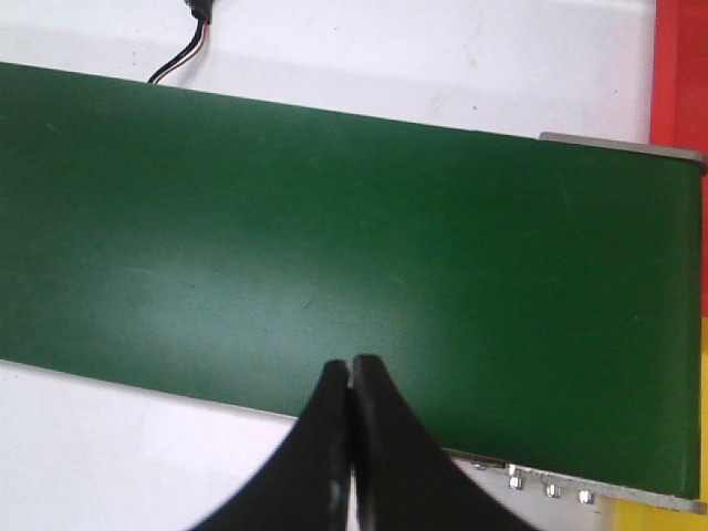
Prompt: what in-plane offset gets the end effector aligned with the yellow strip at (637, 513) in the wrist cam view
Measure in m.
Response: Right by 0.132 metres / down by 0.136 metres.

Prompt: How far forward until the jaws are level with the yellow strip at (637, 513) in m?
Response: 0.103 metres.

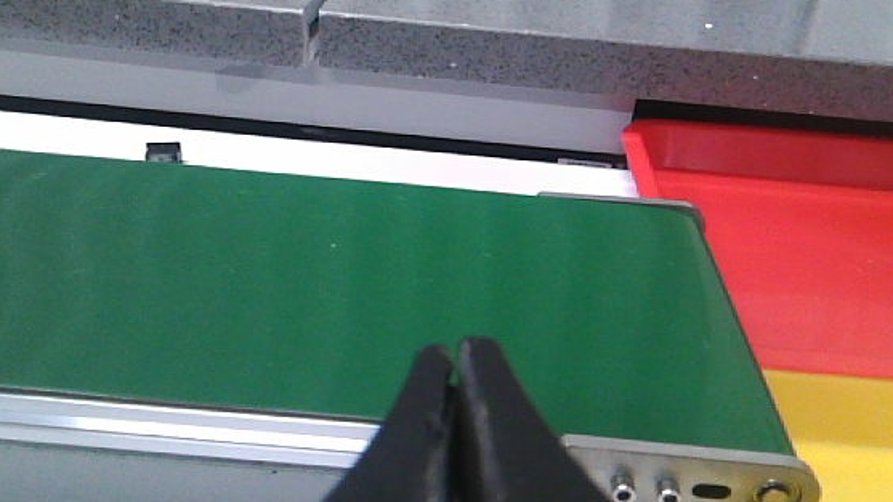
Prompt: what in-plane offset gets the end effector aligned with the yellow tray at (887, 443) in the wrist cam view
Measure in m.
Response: Right by 0.181 metres / down by 0.151 metres.

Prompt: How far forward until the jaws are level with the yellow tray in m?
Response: 0.184 metres.

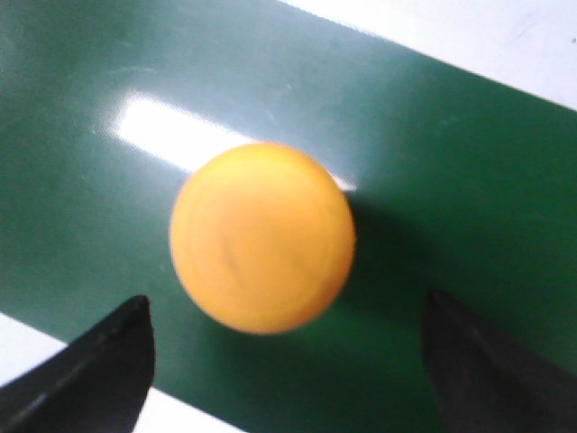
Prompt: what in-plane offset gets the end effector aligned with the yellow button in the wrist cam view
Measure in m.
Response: Left by 0.008 metres / up by 0.032 metres.

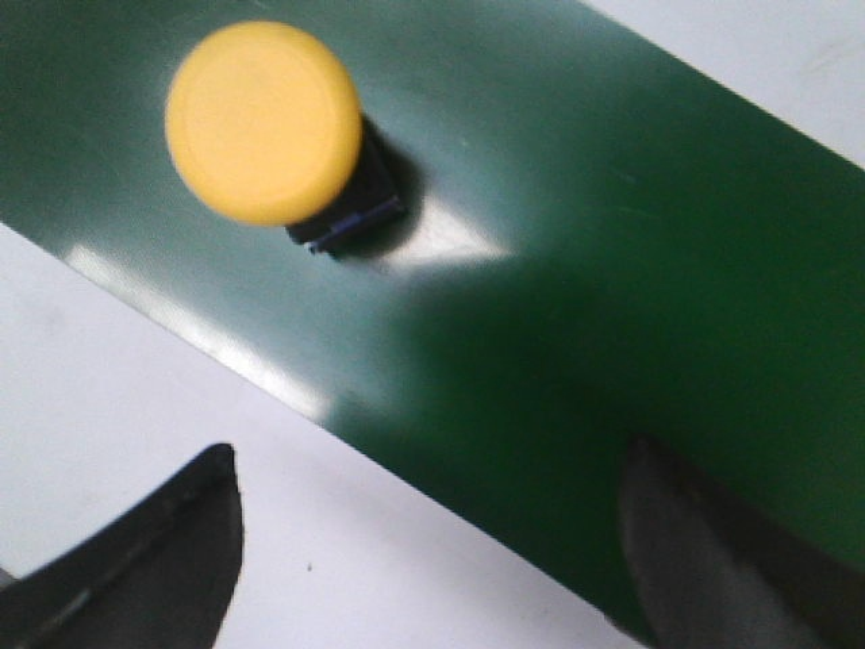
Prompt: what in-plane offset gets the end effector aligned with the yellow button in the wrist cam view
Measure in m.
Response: Left by 0.035 metres / up by 0.062 metres.

